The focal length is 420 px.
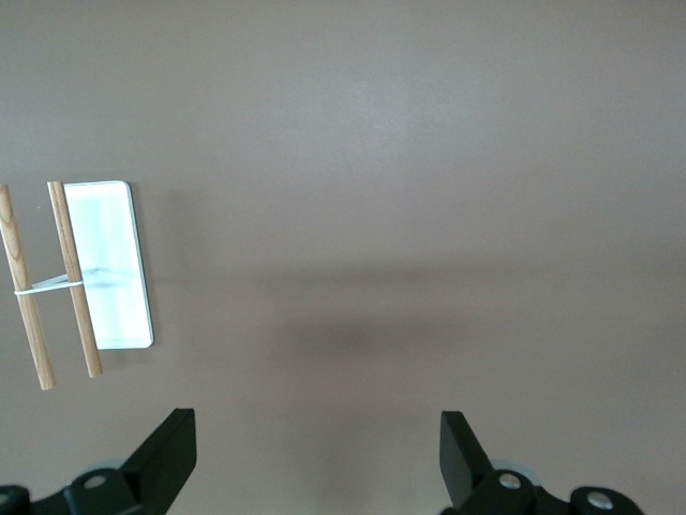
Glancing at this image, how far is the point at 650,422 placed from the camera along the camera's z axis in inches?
22.90

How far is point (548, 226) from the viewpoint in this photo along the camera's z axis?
538 mm

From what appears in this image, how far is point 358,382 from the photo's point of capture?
0.60 metres

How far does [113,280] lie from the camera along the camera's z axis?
587 mm

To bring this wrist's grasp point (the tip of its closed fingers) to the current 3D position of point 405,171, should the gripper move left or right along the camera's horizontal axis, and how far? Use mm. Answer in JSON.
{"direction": "right", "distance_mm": 87}

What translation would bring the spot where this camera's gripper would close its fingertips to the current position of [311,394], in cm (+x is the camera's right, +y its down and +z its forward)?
(-4.1, 13.1, 44.3)

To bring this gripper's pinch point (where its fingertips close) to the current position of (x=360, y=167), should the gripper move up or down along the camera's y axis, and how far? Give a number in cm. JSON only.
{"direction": "up", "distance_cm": 18.4}

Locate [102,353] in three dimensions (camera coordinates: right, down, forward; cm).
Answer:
(-36.5, 13.7, 61.7)

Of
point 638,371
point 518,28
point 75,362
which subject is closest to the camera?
point 518,28

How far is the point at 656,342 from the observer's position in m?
0.56

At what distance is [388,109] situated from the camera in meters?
0.52

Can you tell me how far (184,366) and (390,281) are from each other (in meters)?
0.33

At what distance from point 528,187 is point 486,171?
59 mm

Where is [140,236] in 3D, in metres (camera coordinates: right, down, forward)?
(-0.286, -0.036, 0.577)

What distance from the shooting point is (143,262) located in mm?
584

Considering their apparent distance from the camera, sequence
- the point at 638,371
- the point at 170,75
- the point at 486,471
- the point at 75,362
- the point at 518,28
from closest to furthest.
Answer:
the point at 486,471, the point at 518,28, the point at 170,75, the point at 638,371, the point at 75,362

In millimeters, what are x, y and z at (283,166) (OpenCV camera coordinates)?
(-82, -125, 545)

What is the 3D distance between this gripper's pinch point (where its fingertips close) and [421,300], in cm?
42.0

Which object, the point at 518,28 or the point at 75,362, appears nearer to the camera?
the point at 518,28

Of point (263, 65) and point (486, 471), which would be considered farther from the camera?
point (263, 65)

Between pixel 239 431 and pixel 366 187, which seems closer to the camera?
pixel 366 187

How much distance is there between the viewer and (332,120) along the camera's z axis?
0.53 metres

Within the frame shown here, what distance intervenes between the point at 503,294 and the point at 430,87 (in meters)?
0.28

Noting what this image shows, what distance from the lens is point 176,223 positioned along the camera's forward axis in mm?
570

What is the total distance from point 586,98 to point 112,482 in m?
0.59

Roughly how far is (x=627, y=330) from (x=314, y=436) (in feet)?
1.52

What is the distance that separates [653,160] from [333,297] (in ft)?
1.45
